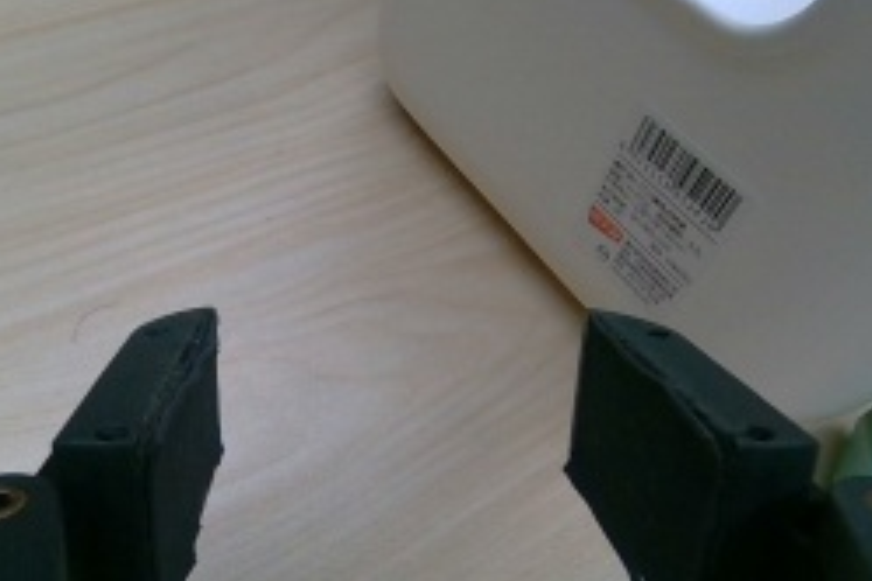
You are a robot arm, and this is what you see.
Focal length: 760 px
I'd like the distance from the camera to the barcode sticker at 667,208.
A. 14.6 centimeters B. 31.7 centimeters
A.
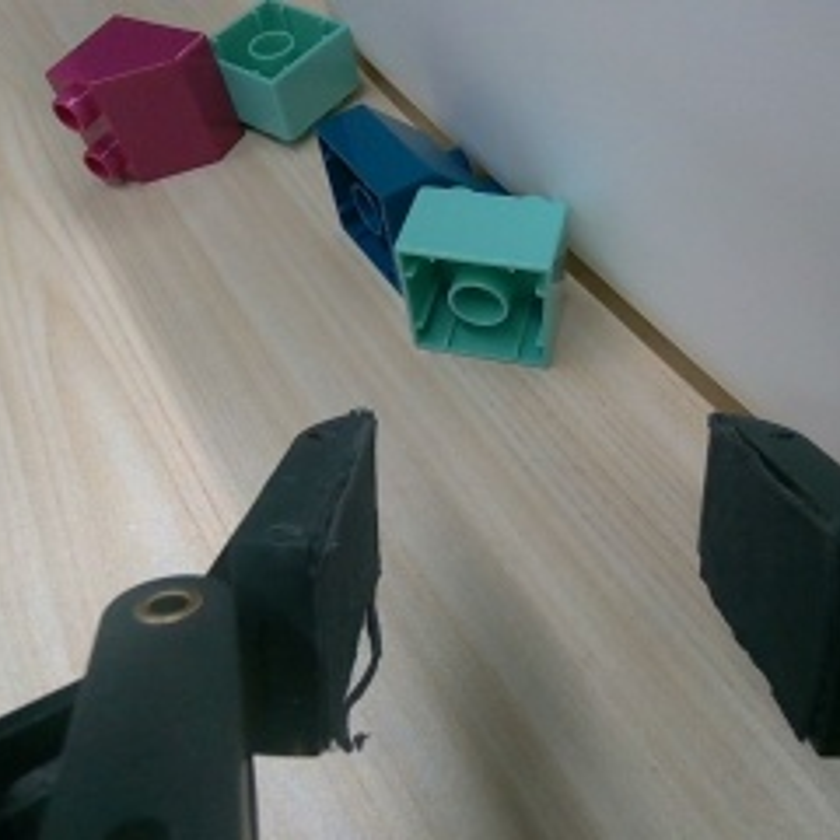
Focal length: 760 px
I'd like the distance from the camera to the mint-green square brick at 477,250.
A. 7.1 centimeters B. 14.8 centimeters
B.
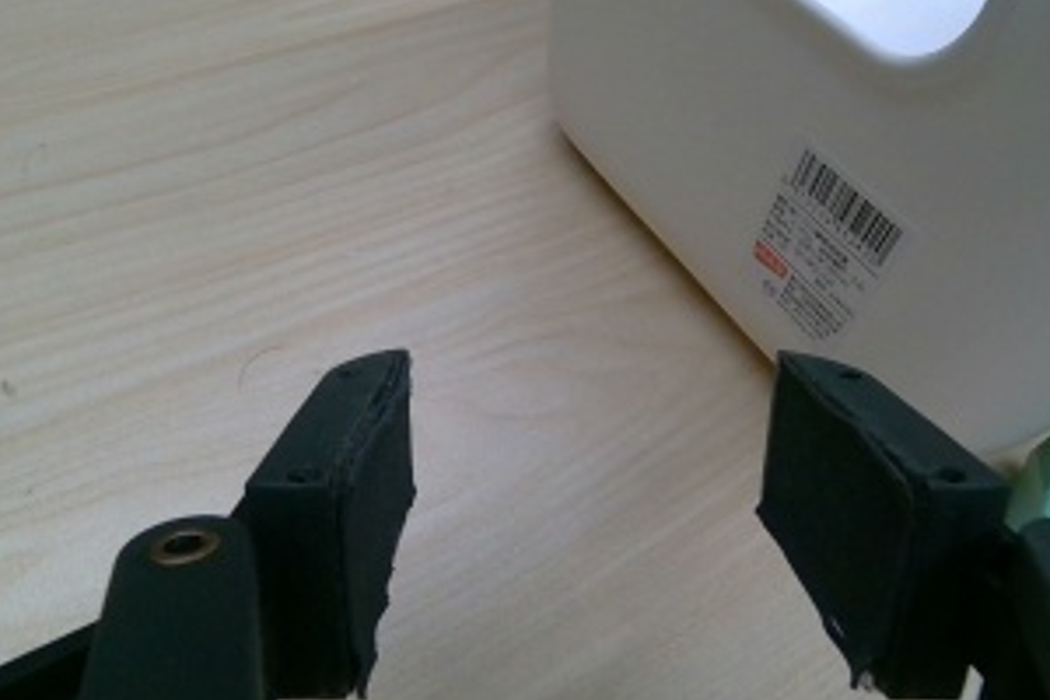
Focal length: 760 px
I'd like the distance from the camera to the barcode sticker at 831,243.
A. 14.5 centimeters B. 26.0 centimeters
A.
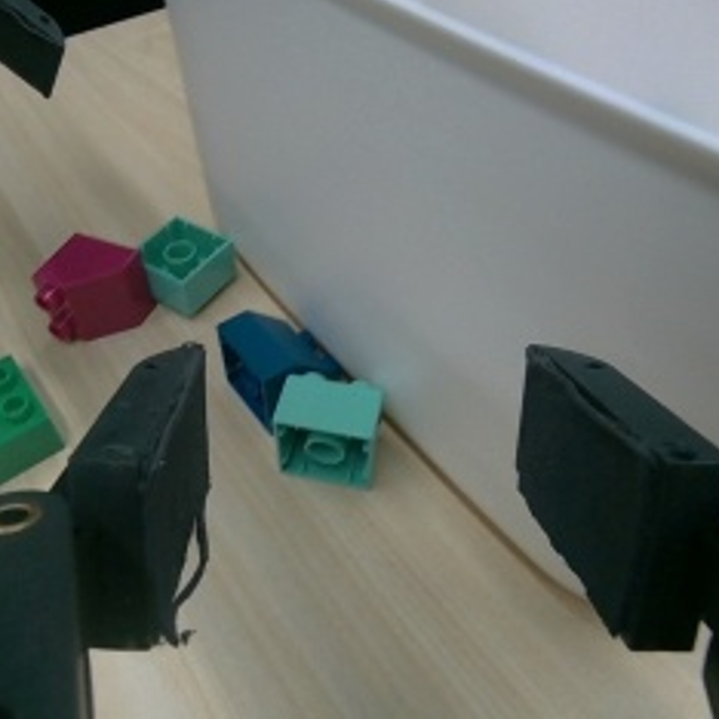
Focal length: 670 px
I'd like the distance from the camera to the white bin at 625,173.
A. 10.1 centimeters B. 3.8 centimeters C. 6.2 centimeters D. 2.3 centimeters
A.
